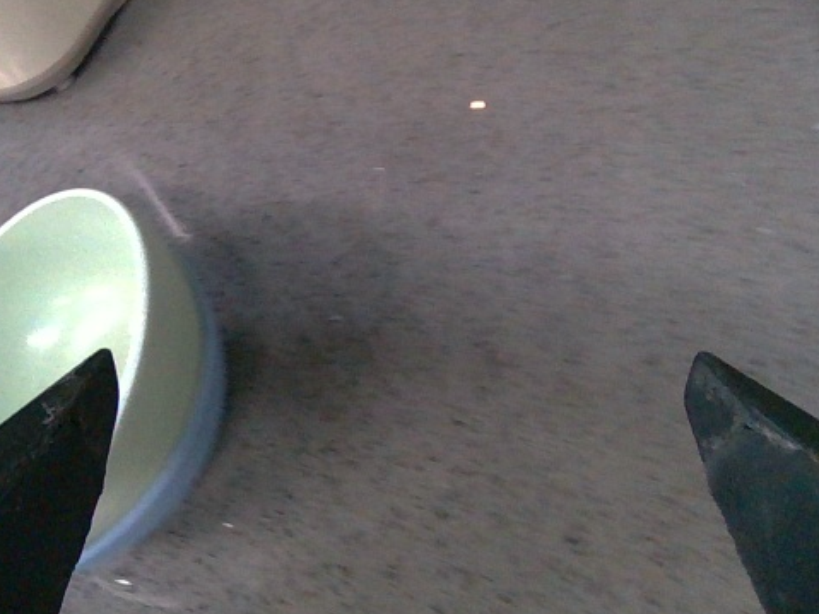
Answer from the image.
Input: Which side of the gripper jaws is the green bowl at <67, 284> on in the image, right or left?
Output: left
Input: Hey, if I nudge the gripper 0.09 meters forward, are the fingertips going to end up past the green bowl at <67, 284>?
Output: no
